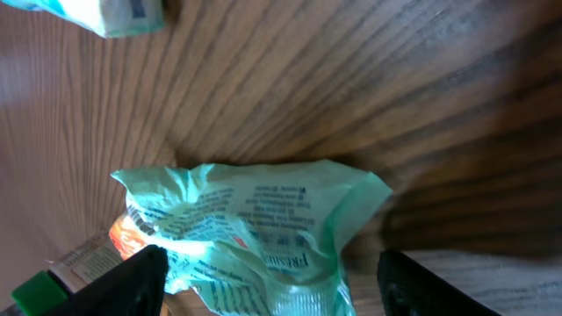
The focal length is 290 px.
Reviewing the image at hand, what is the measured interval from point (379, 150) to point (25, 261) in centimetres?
110.8

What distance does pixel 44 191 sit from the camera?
1.263 ft

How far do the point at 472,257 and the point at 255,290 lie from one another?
0.072 meters

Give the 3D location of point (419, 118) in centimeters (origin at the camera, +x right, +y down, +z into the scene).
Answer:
(3.9, -1.0, 7.8)

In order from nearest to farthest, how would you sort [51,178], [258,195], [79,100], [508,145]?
[508,145]
[258,195]
[79,100]
[51,178]

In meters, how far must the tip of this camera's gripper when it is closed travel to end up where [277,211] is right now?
0.016

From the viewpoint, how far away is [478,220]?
0.268 feet

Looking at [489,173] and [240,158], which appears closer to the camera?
[489,173]

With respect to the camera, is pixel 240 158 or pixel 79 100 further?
pixel 79 100

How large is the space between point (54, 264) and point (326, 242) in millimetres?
228

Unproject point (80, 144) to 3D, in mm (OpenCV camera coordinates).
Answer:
(-159, -10, 226)

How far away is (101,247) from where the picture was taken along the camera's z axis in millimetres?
227

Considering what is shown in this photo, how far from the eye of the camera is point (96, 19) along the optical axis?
0.088 m

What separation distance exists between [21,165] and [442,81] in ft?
1.642

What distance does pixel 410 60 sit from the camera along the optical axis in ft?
0.237

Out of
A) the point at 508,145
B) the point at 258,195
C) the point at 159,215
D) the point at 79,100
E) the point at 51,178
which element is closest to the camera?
the point at 508,145

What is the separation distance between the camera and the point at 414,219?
9.3cm

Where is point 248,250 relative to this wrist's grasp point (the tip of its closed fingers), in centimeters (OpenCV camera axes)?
(-1.1, -0.2, 0.6)

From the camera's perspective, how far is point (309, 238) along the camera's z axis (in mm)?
91

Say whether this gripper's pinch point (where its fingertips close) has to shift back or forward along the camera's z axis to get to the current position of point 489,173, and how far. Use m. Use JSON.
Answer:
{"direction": "back", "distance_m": 0.020}

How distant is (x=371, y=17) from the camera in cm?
7.2

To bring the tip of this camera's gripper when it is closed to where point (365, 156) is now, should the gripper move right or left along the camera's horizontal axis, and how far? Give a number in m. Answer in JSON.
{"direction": "right", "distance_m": 0.028}

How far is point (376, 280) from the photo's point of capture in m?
0.116

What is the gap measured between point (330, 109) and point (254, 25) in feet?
0.121

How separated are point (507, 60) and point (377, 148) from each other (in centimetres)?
3.8

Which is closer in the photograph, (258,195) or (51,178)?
(258,195)

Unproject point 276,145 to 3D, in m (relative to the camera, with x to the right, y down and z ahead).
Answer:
(-0.001, -0.004, 0.111)
